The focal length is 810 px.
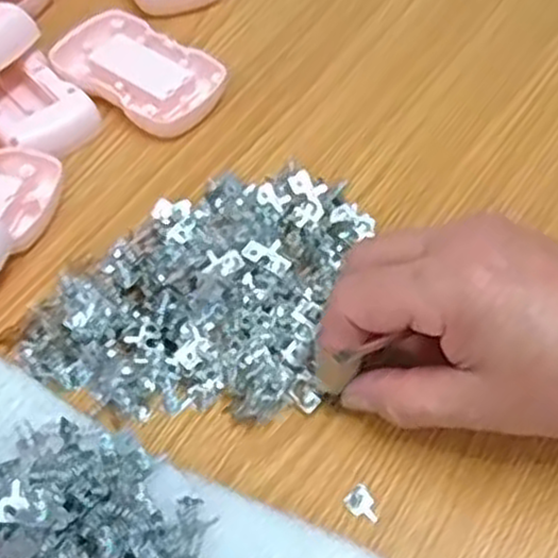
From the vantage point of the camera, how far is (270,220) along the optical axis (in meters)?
0.38

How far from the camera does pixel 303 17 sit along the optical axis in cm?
49.4

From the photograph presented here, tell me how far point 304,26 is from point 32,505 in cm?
32.7

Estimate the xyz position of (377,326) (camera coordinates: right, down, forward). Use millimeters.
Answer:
(36, 17, 290)

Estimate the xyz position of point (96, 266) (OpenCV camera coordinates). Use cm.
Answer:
(-8.1, -0.5, 36.6)

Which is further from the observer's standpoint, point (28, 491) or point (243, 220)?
point (243, 220)

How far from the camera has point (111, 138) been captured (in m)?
0.43

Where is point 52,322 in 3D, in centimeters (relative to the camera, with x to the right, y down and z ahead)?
(-9.6, 1.9, 34.7)

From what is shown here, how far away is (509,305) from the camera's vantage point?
0.872 feet

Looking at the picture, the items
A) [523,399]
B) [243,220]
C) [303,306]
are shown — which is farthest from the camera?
[243,220]

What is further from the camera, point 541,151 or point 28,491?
point 541,151

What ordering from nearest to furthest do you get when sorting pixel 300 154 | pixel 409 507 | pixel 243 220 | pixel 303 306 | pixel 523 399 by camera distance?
pixel 523 399 → pixel 409 507 → pixel 303 306 → pixel 243 220 → pixel 300 154

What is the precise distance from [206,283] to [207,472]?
7.9cm

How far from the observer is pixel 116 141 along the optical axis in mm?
425

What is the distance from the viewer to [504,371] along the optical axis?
0.883 ft

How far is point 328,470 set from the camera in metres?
0.32

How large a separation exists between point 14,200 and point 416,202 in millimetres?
193

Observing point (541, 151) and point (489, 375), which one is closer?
point (489, 375)

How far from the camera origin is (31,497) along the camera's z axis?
0.28 meters

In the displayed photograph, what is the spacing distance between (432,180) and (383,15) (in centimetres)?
13.5

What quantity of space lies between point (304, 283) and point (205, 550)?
0.12m

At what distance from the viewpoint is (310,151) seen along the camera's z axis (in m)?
0.43

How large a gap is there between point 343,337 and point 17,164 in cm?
19.9
